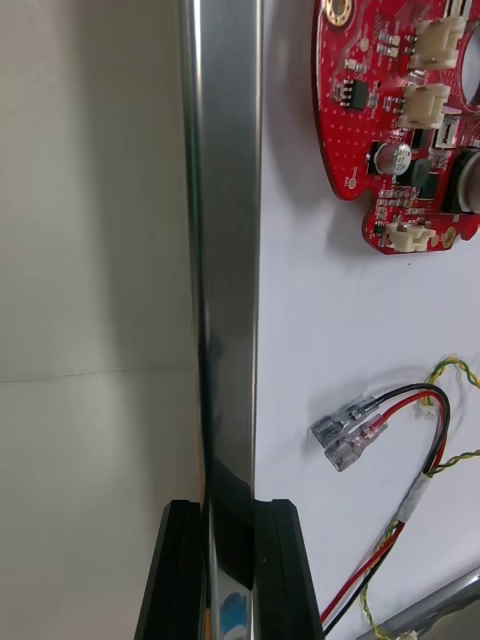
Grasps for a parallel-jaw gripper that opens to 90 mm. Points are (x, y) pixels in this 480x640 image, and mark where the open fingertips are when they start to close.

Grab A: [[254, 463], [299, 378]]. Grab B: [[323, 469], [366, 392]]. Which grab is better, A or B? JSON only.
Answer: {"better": "B", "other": "misses"}

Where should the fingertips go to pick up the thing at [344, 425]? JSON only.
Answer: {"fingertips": [[324, 395], [362, 460]]}

